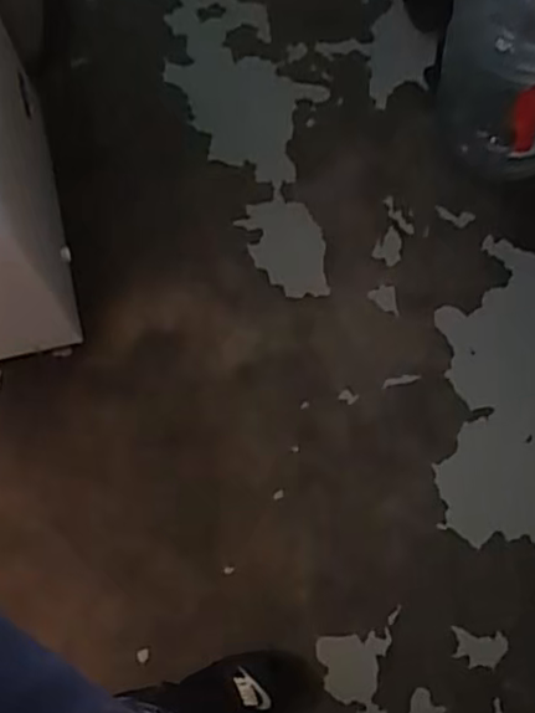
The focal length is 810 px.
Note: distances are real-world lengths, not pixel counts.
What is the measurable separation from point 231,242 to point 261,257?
0.221 ft

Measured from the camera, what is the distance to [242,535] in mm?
1442

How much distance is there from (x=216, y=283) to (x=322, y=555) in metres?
0.581

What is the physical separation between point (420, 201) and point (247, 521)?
74.5 centimetres

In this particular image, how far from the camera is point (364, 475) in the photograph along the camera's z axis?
1472mm

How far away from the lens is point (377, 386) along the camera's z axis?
5.061ft

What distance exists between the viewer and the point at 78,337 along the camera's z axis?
5.087ft

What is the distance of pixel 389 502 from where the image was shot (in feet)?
4.744

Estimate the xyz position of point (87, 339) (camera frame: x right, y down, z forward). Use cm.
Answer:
(-34.0, -2.5, 160.9)

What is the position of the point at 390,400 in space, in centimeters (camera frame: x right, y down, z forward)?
(23.4, 8.5, 153.0)

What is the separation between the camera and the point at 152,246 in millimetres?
1689

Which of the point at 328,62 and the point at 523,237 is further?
the point at 328,62

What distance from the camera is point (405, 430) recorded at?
1496 mm

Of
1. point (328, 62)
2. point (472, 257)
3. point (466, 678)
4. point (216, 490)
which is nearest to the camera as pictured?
point (466, 678)

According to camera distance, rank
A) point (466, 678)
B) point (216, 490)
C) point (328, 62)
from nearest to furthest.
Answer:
point (466, 678) → point (216, 490) → point (328, 62)

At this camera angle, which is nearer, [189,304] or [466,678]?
[466,678]

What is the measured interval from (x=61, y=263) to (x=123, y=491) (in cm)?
43.0

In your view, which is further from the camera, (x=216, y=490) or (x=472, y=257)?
(x=472, y=257)

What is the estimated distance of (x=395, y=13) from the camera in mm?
1896

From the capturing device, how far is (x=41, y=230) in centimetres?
152.5

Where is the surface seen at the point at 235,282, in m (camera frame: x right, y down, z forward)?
(-0.060, -0.140, 1.652)

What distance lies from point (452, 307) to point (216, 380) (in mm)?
484

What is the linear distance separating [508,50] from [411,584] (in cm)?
93.1
